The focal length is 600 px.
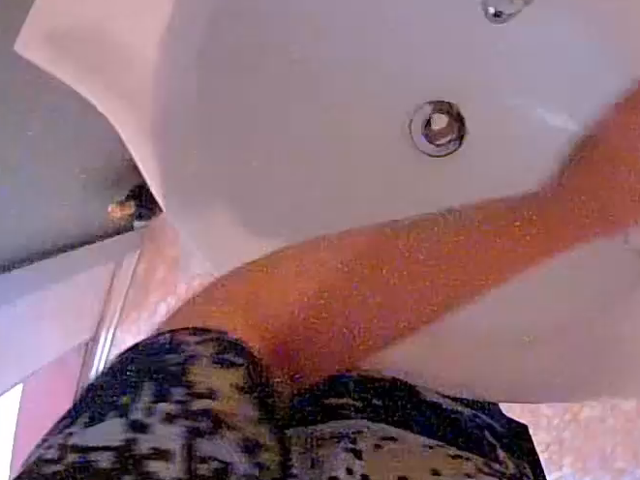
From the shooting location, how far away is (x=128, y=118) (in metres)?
0.50

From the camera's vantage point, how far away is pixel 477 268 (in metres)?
0.34

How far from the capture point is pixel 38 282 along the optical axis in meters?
1.14

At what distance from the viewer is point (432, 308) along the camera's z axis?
34.0cm

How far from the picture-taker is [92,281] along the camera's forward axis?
52.37 inches
